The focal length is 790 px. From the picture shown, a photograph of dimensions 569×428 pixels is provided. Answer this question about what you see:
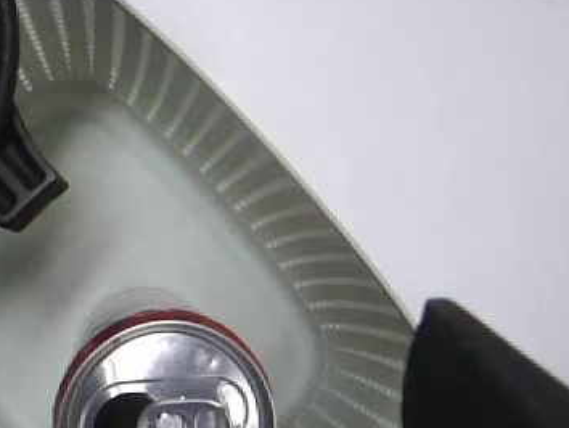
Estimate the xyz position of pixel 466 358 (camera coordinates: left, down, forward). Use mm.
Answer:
(-23, 18, 104)

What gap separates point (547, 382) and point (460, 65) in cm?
32.3

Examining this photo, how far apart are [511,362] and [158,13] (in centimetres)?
30.7

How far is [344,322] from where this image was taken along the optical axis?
1.242 ft

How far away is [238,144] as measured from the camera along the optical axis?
326 millimetres

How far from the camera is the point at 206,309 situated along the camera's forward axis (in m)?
0.37

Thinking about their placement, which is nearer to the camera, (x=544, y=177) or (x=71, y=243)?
(x=71, y=243)

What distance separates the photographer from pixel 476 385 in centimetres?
10.1

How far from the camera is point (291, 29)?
38.7 centimetres

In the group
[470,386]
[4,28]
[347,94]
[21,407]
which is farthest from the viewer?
[347,94]

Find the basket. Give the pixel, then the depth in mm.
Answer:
(216,193), 361 mm

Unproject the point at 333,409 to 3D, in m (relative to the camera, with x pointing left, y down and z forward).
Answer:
(-0.023, 0.091, 0.375)

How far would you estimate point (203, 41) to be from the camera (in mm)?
378

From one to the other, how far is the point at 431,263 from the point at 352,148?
2.65 inches

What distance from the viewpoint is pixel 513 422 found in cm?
9.3

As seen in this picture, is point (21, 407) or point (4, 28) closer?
point (4, 28)

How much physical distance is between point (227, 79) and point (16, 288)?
0.14 m

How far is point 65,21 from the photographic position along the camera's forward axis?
330mm
